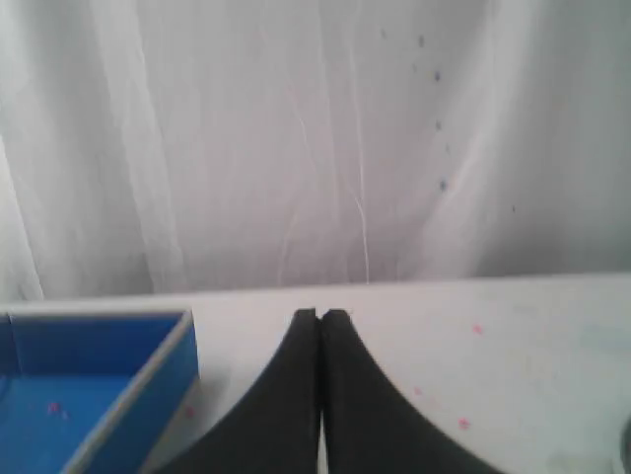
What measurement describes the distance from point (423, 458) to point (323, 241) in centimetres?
75.5

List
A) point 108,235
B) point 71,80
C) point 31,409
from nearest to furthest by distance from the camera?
point 31,409 → point 71,80 → point 108,235

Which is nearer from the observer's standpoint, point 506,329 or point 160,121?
point 506,329

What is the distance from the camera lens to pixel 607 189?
2.520 feet

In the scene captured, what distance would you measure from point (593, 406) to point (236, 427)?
50.4cm

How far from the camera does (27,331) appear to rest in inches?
20.69

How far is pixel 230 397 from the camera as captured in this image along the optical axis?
0.501 metres

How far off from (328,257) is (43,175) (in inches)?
19.60

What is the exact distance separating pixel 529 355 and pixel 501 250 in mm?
279

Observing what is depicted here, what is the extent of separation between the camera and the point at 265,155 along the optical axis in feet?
2.568

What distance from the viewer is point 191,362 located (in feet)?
1.636

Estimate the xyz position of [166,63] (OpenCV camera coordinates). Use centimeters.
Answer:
(-22.7, -23.2, 75.1)

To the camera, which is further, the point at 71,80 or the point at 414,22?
the point at 71,80

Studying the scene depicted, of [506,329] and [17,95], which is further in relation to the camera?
[17,95]

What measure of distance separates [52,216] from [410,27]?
0.664 metres

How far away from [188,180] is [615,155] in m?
0.672

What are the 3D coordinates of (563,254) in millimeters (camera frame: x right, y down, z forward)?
(410, 65, 805)

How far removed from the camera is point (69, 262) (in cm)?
86.4

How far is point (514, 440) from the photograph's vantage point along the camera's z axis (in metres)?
0.426

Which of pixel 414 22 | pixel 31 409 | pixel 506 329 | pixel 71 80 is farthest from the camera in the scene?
pixel 71 80

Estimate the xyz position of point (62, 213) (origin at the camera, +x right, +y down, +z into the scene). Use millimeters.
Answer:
(-432, -2, 841)

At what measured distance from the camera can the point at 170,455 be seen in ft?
1.389

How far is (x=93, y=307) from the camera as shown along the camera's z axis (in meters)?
0.737
